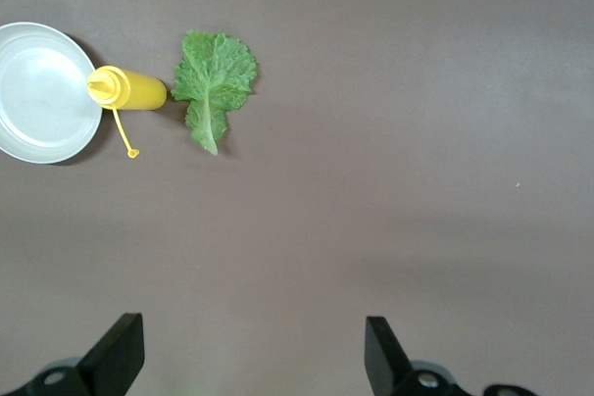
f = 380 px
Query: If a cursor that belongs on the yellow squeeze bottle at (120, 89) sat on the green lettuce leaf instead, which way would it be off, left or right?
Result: right
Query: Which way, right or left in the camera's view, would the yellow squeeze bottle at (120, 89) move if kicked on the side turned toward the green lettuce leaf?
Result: left
